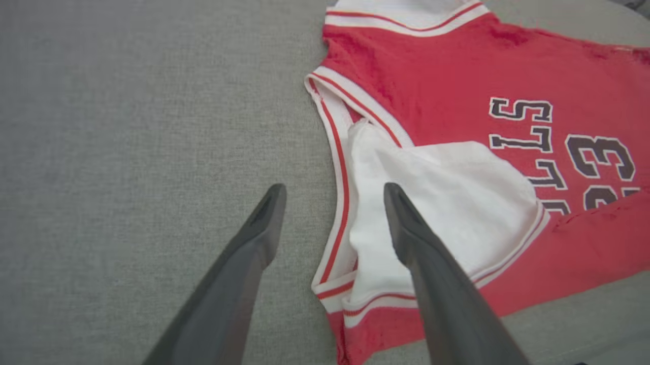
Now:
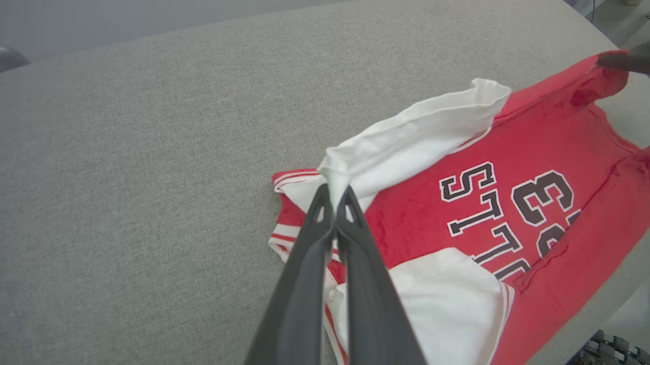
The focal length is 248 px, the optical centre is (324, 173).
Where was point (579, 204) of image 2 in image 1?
[639, 182]
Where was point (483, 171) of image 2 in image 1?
[540, 108]
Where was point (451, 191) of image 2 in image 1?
[500, 110]
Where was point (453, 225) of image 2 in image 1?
[495, 138]
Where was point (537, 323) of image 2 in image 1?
[569, 262]
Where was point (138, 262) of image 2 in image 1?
[178, 59]
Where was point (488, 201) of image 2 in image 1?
[539, 134]
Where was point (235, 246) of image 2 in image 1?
[269, 76]
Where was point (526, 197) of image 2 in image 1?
[581, 149]
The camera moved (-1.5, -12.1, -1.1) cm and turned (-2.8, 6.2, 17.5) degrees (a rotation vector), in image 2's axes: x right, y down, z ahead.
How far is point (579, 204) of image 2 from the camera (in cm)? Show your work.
In image 1: (639, 182)
Lens distortion: too large to triangulate
Estimated depth: about 25.3 cm
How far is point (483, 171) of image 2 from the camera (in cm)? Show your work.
In image 1: (540, 108)
Lens distortion: small
Without the rotation = (540, 108) rotated by (2.8, -6.2, -17.5) degrees = (472, 46)
Disparity in y = 46 - 171 = -125 px
Pixels from centre = 46 - 173 = -127 px
Depth = (focal length * move down - pixels from centre * move ahead) / disparity = (248 * (-12.1) - (-127) * (-1.1)) / (-125) = (-3000.8 - 139.7) / (-125) = -3140.5 / (-125) = 25.1 cm
